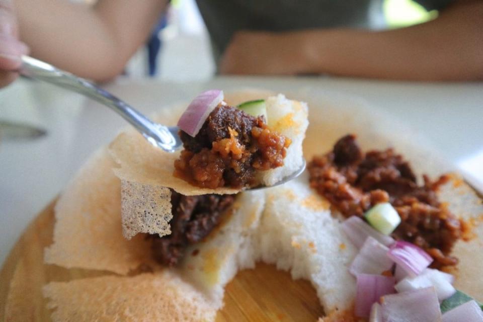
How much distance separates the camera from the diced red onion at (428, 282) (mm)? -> 227 millimeters
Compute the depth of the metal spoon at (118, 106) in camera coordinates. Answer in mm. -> 247 millimeters
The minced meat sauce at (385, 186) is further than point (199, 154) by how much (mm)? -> 62 millimeters
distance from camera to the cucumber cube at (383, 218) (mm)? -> 248 millimeters
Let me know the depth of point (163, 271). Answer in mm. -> 248 millimeters
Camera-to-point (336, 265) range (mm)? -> 247 millimeters
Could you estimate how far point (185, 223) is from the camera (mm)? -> 249 millimeters
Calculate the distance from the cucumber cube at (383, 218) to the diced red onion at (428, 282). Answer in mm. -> 36 millimeters
